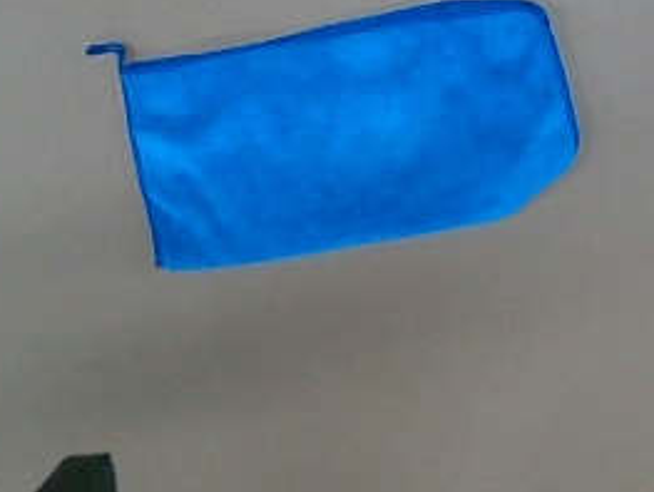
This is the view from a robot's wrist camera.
| viewer distance to pixel [16, 388] | 73.0 centimetres |
| distance between pixel [317, 441] and the towel at pixel [349, 135] | 21.8 centimetres |
| the towel at pixel [349, 135] range from camera | 64.7 centimetres |
| line length pixel [386, 314] to pixel [16, 388] | 26.8 centimetres |
| depth to pixel [386, 314] | 67.4 centimetres |
| pixel [640, 485] distance to camera | 67.7 centimetres |
| pixel [421, 88] depth | 63.0 centimetres |
| pixel [421, 88] to pixel [195, 321] straight line | 22.6 centimetres |
